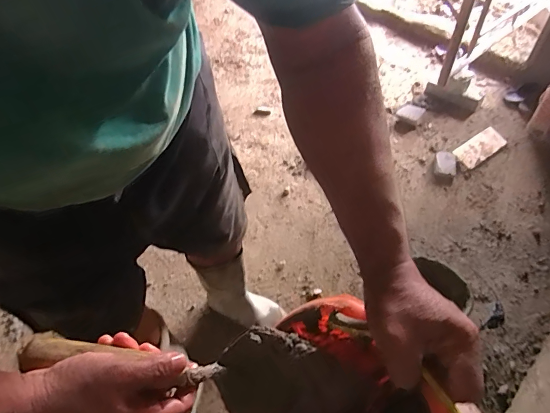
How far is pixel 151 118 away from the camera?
34.6 centimetres

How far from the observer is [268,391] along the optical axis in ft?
1.261

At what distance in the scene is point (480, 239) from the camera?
4.165ft

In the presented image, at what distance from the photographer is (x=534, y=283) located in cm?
115.2

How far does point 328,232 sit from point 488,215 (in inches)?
22.56

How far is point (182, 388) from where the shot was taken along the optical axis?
35.0cm

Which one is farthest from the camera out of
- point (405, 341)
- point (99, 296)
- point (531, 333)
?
point (531, 333)

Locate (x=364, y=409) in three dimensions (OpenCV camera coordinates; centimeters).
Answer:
(12.2, 27.6, 52.0)

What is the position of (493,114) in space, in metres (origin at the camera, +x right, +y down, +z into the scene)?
(0.975, -0.408, 1.672)

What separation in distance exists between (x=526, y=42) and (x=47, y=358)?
2.465 metres

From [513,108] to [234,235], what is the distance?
1.567m

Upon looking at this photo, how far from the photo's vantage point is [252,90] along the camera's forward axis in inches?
73.49

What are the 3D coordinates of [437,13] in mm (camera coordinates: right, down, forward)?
(975, -1152, 2268)

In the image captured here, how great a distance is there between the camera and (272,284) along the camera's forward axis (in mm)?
1191

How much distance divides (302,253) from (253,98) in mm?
881

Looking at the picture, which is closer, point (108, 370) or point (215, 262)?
point (108, 370)

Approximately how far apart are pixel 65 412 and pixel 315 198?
1.175 metres

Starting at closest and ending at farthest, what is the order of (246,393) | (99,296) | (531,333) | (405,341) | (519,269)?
1. (405,341)
2. (246,393)
3. (99,296)
4. (531,333)
5. (519,269)

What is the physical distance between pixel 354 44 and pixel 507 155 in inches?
58.75

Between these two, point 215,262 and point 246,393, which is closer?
point 246,393

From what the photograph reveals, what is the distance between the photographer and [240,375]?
387 millimetres

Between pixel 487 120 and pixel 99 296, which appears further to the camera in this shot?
pixel 487 120

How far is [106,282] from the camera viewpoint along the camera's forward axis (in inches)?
27.09
